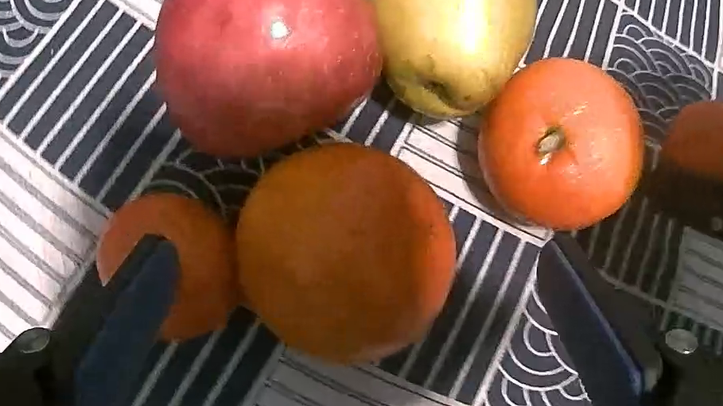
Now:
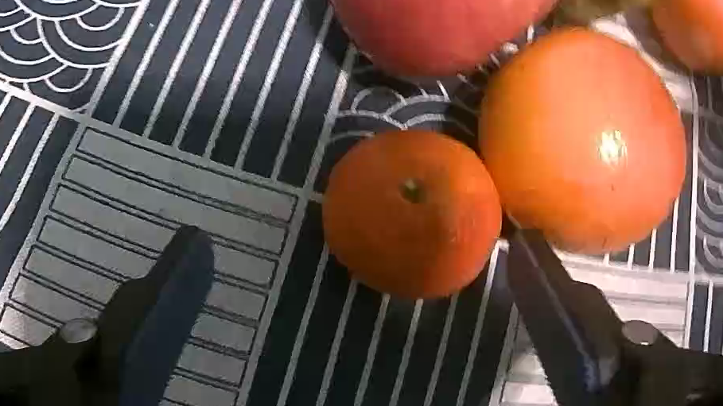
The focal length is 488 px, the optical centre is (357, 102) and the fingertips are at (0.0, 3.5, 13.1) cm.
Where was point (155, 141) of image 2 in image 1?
[26, 144]
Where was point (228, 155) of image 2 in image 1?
[71, 171]
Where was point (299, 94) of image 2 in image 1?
[139, 138]
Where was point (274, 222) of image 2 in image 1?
[86, 233]
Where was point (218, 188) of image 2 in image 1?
[57, 195]
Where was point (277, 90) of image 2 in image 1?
[124, 130]
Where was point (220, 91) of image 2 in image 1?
[82, 119]
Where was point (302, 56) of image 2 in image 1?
[153, 106]
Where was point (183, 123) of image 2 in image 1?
[48, 137]
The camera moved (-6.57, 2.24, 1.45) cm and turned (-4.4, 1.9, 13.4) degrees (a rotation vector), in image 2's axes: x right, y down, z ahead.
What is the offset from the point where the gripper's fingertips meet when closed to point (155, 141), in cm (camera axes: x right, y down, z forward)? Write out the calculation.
Same point in image 1: (26, 144)
Lens distortion: too large to triangulate
Estimated depth ≈ 14.0 cm
Right of the camera ≈ -6.2 cm
Down from the camera ≈ 1.2 cm
Offset = (right, down, depth) - fingertips = (-6.2, 1.2, 14.0) - (0.0, 3.5, 13.1) = (-6.2, -2.3, 0.9) cm
If I closed now, would that point be between the fingertips? no
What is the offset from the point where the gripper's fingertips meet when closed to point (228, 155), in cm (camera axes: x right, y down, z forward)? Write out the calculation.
Same point in image 1: (71, 171)
Lens distortion: too large to triangulate
Estimated depth ≈ 14.4 cm
Right of the camera = (x - centre x) × depth / focal length = (228 - 357) × 14.4 / 488 = -3.8 cm
Down from the camera = (y - centre y) × depth / focal length = (155 - 102) × 14.4 / 488 = 1.6 cm
Offset = (right, down, depth) - fingertips = (-3.8, 1.6, 14.4) - (0.0, 3.5, 13.1) = (-3.8, -1.9, 1.3) cm
If I closed now, would that point be between the fingertips? no
